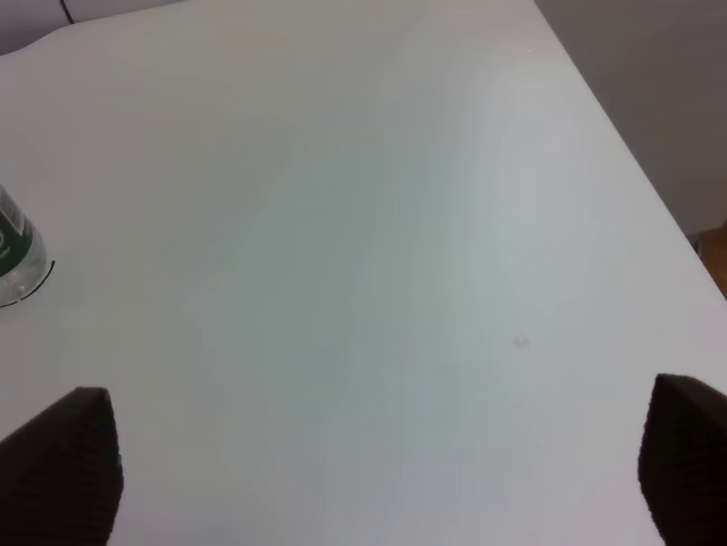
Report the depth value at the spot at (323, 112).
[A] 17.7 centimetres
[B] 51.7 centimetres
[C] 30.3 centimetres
B
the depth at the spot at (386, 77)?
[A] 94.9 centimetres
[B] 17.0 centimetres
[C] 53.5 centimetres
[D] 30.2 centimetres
C
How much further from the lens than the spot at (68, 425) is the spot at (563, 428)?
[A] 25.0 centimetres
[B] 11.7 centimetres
A
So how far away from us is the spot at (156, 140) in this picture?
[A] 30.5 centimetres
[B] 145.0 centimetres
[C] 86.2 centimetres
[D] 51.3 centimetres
D
